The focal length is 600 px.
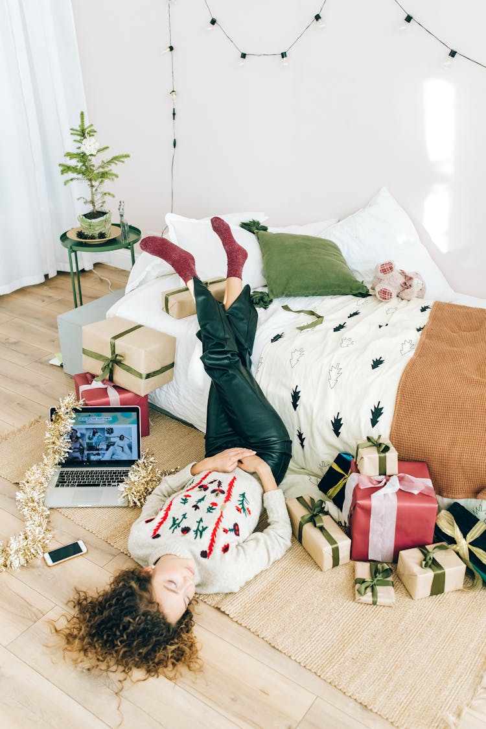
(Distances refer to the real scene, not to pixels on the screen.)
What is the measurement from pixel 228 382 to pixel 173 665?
2.93 feet

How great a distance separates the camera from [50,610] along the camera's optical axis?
5.58ft

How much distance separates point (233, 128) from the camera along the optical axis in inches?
125

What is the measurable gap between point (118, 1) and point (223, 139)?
95 cm

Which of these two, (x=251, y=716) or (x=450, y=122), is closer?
(x=251, y=716)

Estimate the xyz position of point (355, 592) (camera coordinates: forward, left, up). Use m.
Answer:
(1.74, -0.32, -0.65)

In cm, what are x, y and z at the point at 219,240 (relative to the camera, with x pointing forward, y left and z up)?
(271, 11, 55)

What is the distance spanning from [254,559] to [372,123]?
2.03m

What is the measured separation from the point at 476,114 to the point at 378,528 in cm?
179

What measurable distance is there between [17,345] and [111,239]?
2.41 feet

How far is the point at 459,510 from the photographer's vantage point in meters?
1.83

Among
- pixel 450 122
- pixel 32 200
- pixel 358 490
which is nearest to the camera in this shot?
pixel 358 490

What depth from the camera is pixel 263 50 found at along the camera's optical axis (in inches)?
114

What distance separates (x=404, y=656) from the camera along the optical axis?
1.57m

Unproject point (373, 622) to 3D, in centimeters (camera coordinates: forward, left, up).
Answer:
(166, -36, -71)

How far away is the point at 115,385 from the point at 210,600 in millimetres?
986

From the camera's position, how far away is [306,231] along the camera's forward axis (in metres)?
2.96

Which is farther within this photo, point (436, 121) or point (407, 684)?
point (436, 121)

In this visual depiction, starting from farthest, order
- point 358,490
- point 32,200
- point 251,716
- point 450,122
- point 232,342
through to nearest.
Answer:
1. point 32,200
2. point 450,122
3. point 232,342
4. point 358,490
5. point 251,716

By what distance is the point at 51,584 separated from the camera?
1.79 m

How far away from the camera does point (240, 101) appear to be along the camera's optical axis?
10.1ft

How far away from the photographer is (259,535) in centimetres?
180

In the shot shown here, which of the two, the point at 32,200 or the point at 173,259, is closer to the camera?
the point at 173,259
